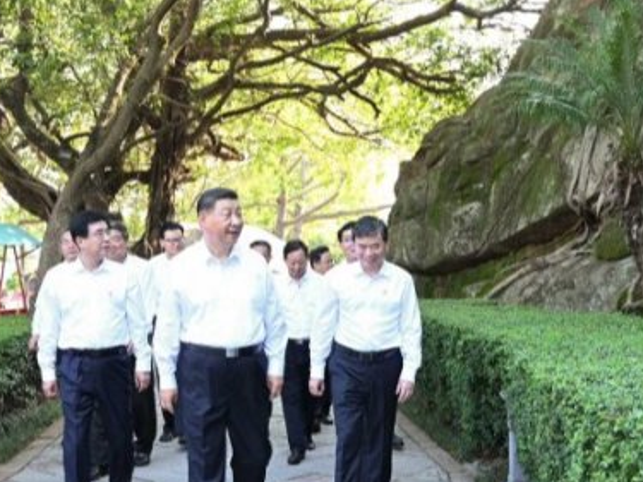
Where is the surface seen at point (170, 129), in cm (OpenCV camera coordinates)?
(-261, -193, 1824)

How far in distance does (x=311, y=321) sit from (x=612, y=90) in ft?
9.70

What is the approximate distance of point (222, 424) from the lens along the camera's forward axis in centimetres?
448

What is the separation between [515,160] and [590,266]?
10.1 ft

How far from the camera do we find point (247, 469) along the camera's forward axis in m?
4.68

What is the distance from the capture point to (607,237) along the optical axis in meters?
10.9

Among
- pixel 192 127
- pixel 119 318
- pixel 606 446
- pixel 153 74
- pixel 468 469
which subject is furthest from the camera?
pixel 192 127

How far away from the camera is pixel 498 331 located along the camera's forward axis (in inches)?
247

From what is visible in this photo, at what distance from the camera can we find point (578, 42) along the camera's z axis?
32.8 feet

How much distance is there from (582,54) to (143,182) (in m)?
12.9

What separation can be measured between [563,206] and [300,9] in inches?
265

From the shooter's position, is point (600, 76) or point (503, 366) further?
point (600, 76)

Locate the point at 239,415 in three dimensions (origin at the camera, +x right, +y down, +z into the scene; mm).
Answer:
(-351, 747, 4529)

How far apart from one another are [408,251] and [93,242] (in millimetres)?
9884

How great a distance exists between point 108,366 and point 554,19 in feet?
33.2

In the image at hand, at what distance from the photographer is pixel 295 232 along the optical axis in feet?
125

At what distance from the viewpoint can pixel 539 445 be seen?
4.14 metres

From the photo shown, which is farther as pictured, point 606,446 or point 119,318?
point 119,318

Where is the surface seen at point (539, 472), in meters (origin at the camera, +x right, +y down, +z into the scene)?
(0.86, 0.92, 4.18)

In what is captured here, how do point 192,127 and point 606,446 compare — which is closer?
point 606,446

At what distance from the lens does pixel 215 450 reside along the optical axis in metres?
4.43

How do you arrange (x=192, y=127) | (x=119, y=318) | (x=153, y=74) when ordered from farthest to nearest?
(x=192, y=127) → (x=153, y=74) → (x=119, y=318)

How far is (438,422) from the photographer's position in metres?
8.34
